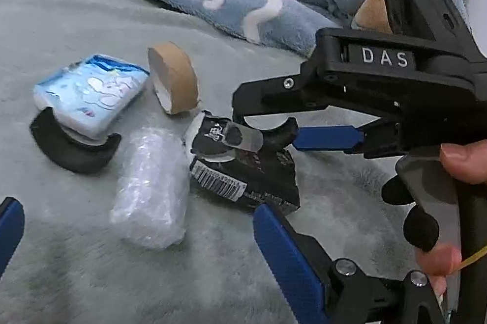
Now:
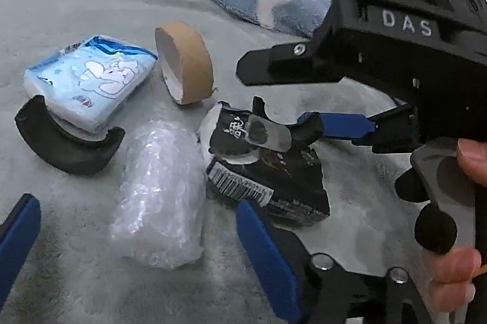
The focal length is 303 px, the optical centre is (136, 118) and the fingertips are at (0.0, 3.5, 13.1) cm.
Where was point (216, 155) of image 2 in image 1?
[196, 155]
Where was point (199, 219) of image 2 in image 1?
[183, 206]
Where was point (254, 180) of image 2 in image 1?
[229, 175]
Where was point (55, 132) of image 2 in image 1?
[63, 139]
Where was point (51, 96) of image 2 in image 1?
[58, 108]
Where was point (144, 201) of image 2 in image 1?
[137, 190]
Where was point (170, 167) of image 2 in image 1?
[158, 164]
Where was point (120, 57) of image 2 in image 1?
[117, 73]
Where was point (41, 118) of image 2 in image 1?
[50, 127]
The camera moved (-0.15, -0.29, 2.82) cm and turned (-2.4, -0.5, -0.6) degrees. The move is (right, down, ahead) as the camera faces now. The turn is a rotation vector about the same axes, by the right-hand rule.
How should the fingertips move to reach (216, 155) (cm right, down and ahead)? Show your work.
Match in image 1: (196, 155)
Lens distortion: small
Without the rotation = (196, 155) rotated by (2.4, 0.5, 0.6) degrees = (198, 143)
Shift in x = 198 − 216 = -18 px
Pixels from centre = 198 − 136 = 62 px
Depth = (focal length × move right − pixels from centre × move ahead) / shift = (303 × (-0.15) − 62 × 2.82) / (-18) = (-45.45 − 174.84) / (-18) = -220.29 / (-18) = 12.2 cm
Right of the camera = (x − centre x) × depth / focal length = (216 − 136) × 12.2 / 303 = 3.2 cm
Down from the camera = (y − centre y) × depth / focal length = (155 − 118) × 12.2 / 303 = 1.5 cm
Offset = (right, down, depth) − fingertips = (3.2, 1.5, 12.2) − (0.0, 3.5, 13.1) = (3.2, -2.0, -0.9) cm
Between the fingers? no
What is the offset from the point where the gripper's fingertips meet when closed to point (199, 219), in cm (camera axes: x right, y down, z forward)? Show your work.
Match in image 1: (183, 206)
Lens distortion: small
Without the rotation = (183, 206) rotated by (2.4, 0.5, 0.6) degrees = (184, 193)
Shift in y = 193 − 219 = -26 px
Pixels from centre = 193 − 118 = 75 px
Depth = (focal length × move down − pixels from centre × move ahead) / shift = (303 × (-0.29) − 75 × 2.82) / (-26) = (-87.87 − 211.5) / (-26) = -299.37 / (-26) = 11.5 cm
Right of the camera ≈ 2.5 cm
Down from the camera ≈ 4.0 cm
Offset = (right, down, depth) − fingertips = (2.5, 4.0, 11.5) − (0.0, 3.5, 13.1) = (2.5, 0.5, -1.6) cm
Between the fingers? maybe
